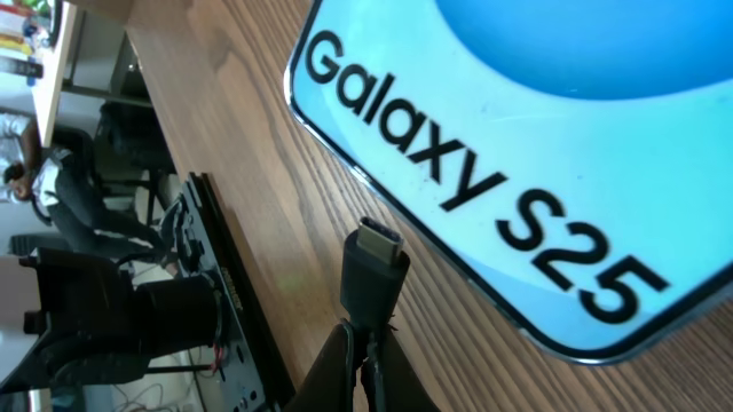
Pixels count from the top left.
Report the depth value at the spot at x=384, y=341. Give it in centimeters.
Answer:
8.0 centimeters, roughly.
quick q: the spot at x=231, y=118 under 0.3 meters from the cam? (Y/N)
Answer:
N
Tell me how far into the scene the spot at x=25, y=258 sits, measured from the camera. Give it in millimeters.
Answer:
Approximately 233 millimeters.
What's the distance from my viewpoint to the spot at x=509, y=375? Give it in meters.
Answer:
Somewhere near 0.185 meters.
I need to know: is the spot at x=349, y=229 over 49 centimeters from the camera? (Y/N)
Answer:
N
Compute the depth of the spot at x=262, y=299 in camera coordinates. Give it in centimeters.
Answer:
It's roughly 33.0 centimeters from the lens.
